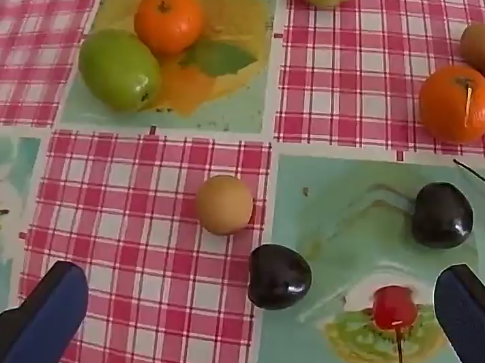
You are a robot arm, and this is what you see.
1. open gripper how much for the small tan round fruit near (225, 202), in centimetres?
Approx. 2.4 centimetres
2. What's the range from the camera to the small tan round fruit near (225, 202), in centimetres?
Approx. 17.2 centimetres
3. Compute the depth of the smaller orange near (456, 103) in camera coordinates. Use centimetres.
Approx. 16.7 centimetres
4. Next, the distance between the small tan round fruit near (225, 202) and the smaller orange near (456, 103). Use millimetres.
Approx. 108 millimetres
